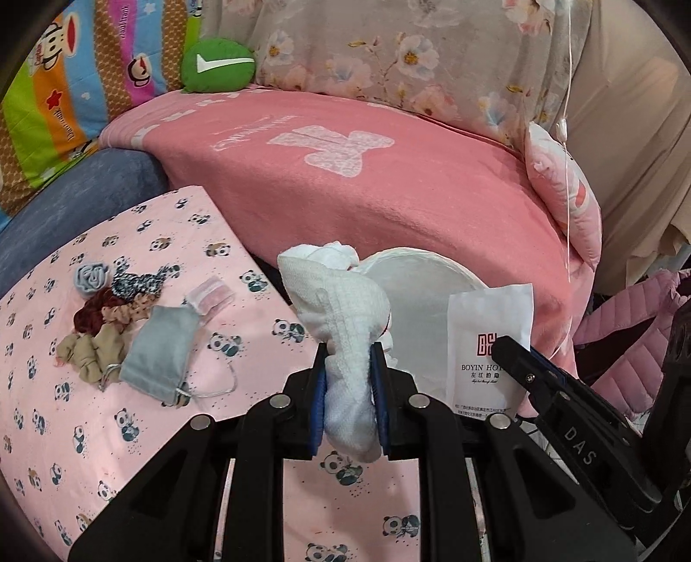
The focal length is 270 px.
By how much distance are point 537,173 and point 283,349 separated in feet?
2.13

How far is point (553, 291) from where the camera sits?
0.36m

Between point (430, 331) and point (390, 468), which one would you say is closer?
point (390, 468)

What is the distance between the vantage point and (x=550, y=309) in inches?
14.53

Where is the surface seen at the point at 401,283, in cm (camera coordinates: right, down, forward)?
(7.7, 0.0, 40.4)

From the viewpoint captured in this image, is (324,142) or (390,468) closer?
(390,468)

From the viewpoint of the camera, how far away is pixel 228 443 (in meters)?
0.06

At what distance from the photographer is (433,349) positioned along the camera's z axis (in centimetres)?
45.9

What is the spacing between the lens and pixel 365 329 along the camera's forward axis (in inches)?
4.16

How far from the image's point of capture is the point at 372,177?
0.44 meters

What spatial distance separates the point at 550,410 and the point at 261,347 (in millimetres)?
247

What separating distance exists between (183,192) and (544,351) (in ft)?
2.44

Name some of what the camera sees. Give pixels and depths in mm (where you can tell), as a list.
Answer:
- packet (488, 337): 160 mm
- pink blanket (388, 194): 412 mm
- blue cushion (87, 182)
- white knit glove (340, 311): 103 mm
- grey drawstring pouch (159, 350): 200 mm
- green cushion (217, 65)

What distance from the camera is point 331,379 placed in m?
0.09

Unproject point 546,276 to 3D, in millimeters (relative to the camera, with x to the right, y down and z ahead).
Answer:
(338, -12, 374)

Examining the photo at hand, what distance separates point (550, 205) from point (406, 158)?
0.42m

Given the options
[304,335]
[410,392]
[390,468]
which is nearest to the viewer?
[410,392]

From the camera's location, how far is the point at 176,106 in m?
0.64
